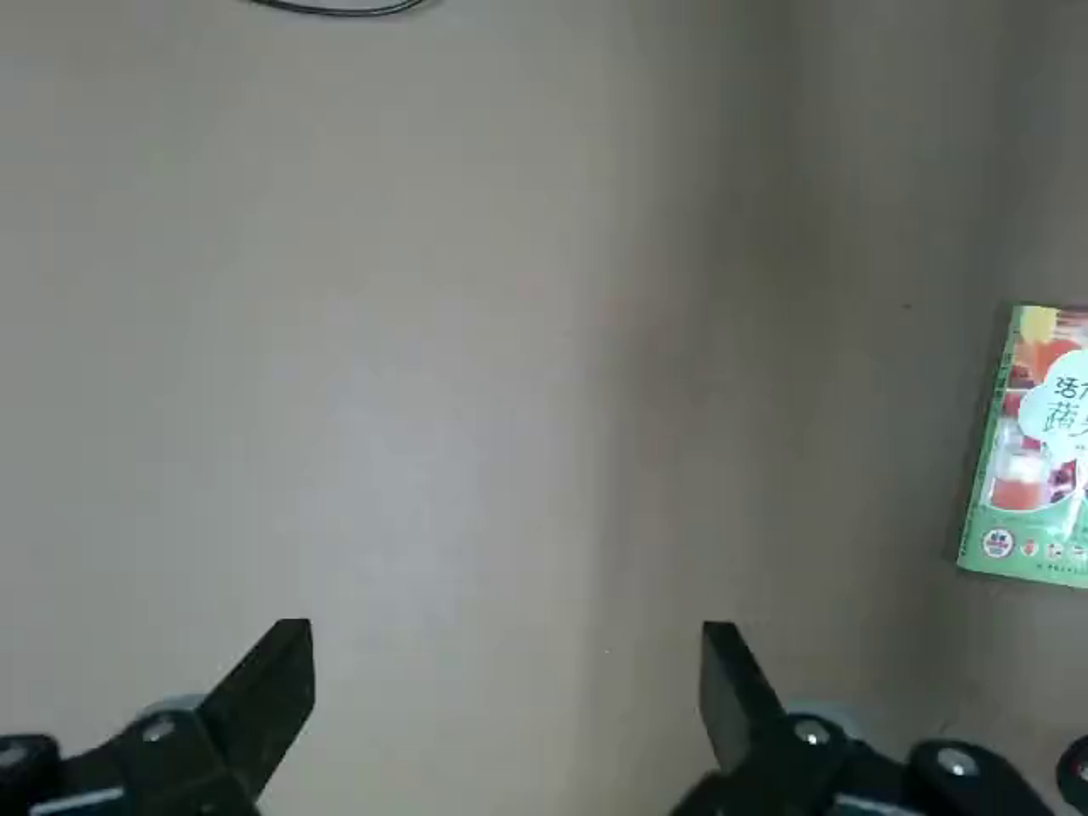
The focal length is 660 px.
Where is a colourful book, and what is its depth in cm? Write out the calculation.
Position in the image: (1037, 442)
Edge pixels: (1021, 305), (1021, 578)
Span in the image = 578 - 305 = 273 px
Actual span: about 24.6 cm
Depth = focal length * actual span / span in the image = 660 * 24.6 / 273 = 59.5 cm
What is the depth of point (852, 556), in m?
0.60
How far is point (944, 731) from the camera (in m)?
0.62
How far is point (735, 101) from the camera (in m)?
0.56
